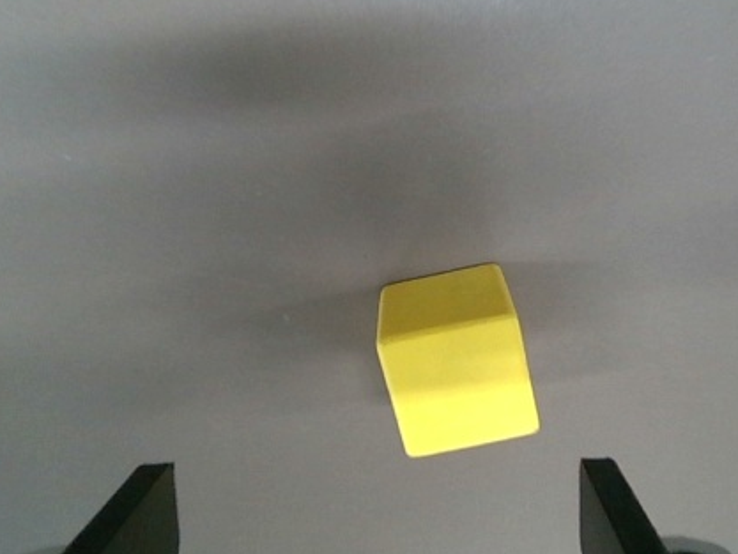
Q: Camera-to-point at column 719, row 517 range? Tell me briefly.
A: Looks like 12.4 inches.
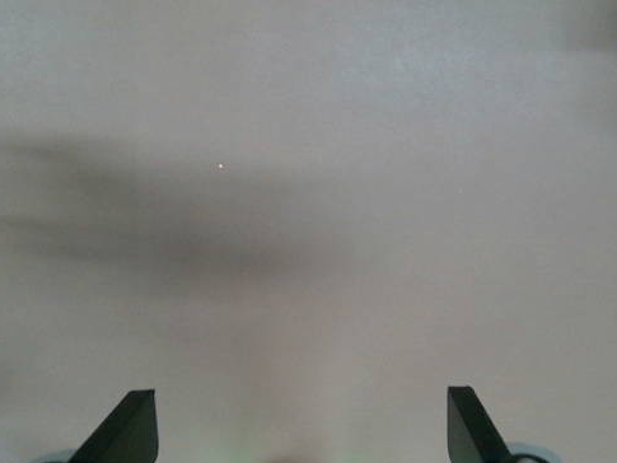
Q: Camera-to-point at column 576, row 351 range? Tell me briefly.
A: Looks like 26.6 inches.
